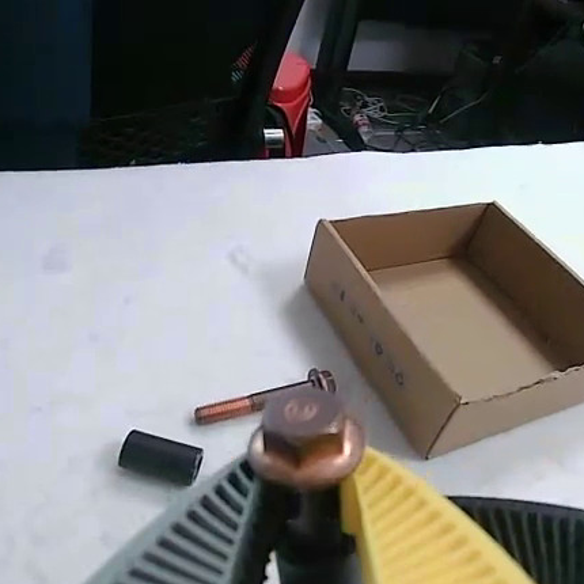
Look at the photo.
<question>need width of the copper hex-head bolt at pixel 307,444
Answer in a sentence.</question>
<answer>To grasp the copper hex-head bolt at pixel 307,444, the gripper must open about 1.8 centimeters.</answer>
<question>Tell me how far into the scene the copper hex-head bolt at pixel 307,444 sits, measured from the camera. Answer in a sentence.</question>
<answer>The camera is separated from the copper hex-head bolt at pixel 307,444 by 10.3 centimeters.</answer>
